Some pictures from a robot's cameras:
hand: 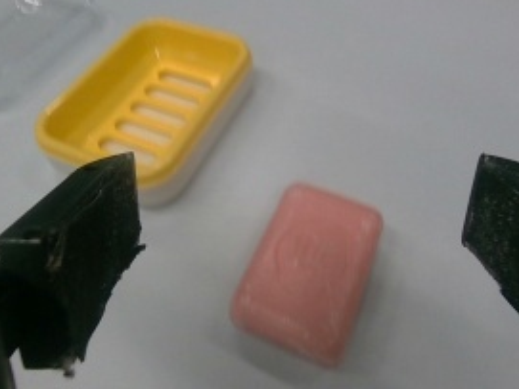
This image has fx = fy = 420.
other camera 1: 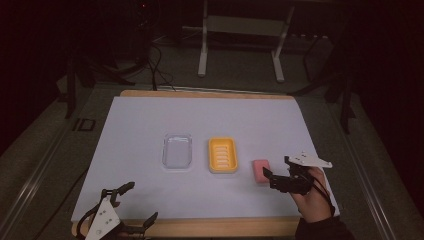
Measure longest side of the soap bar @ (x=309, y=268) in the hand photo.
approximately 7.6 centimetres
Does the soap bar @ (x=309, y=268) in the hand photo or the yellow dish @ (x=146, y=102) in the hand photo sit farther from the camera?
the yellow dish
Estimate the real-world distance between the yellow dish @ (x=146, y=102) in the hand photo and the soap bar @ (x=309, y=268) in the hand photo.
approximately 16.4 centimetres
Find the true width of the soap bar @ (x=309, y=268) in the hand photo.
approximately 5.1 centimetres
